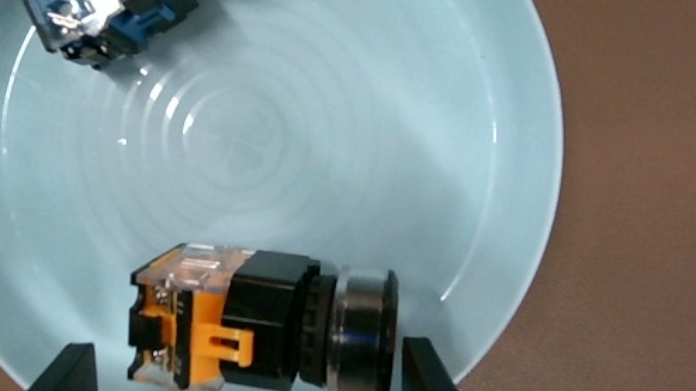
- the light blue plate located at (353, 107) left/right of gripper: right
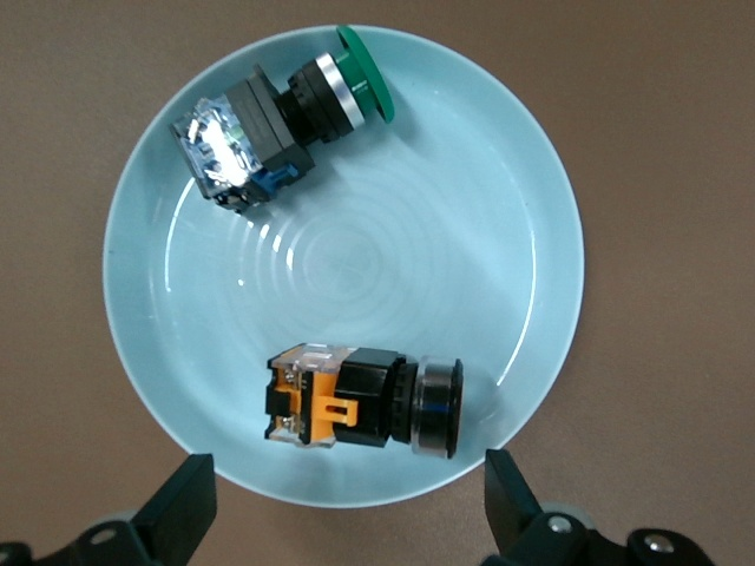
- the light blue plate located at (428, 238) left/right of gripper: right
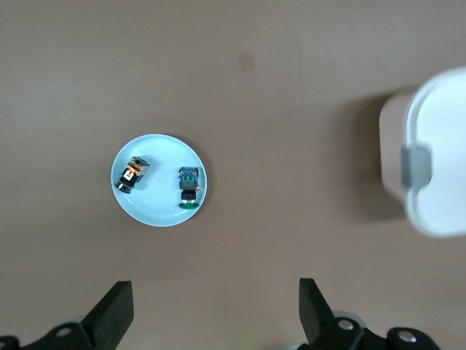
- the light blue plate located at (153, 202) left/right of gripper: left
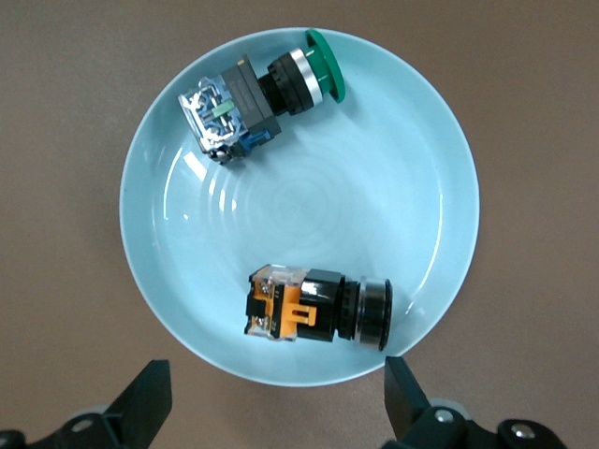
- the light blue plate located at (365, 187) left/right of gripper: right
